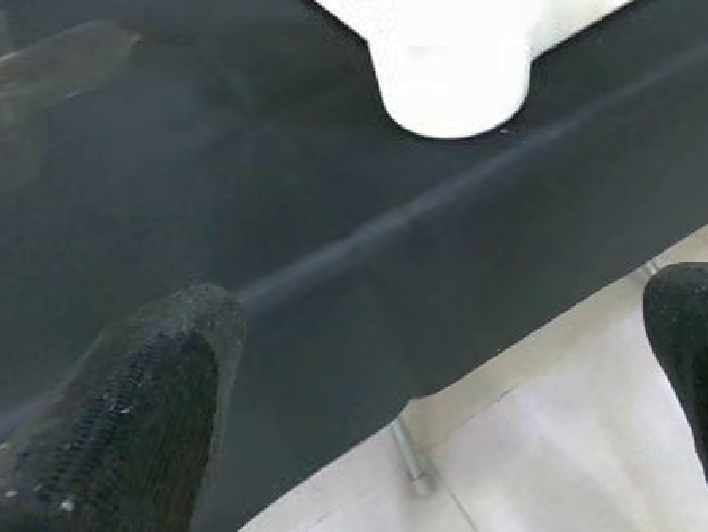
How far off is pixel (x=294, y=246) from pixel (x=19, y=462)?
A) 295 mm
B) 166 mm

B)

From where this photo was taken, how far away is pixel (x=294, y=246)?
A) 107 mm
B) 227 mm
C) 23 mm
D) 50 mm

B)

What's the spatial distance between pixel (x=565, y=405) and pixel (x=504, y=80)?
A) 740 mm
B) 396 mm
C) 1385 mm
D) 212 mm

A)

